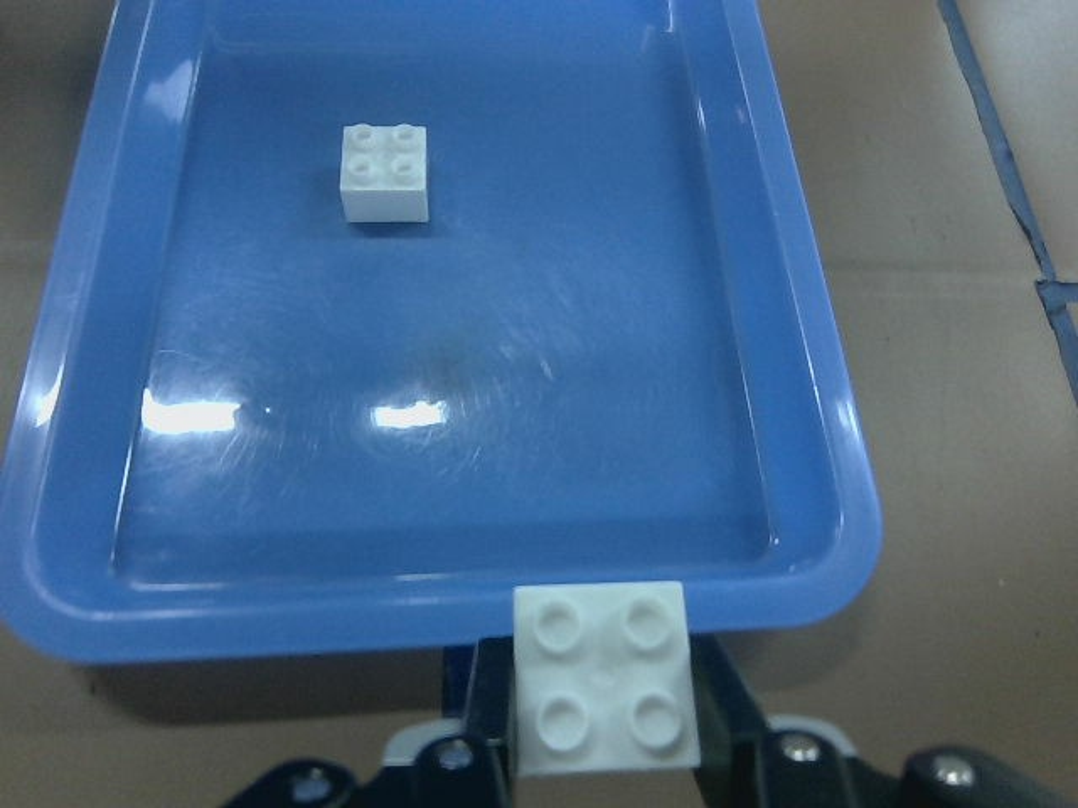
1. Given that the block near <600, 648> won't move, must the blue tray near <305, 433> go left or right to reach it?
right
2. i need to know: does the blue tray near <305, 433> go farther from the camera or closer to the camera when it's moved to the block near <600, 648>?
closer
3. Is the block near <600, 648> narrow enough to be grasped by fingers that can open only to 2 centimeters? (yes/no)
no
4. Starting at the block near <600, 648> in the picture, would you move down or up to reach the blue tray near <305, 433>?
up
